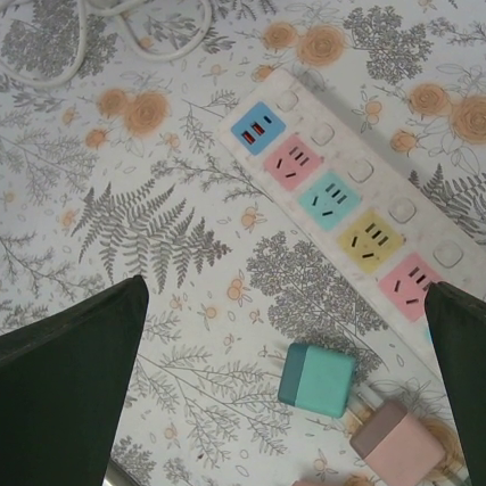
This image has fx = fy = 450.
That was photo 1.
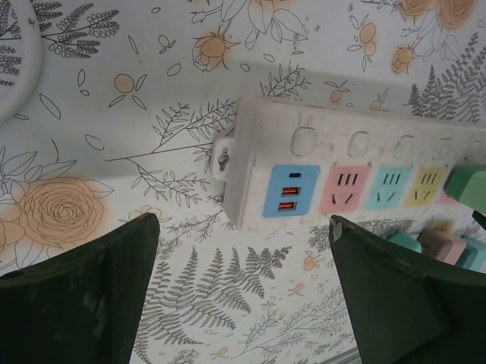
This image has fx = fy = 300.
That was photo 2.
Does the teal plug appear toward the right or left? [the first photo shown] right
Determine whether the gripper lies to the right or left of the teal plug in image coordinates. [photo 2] left
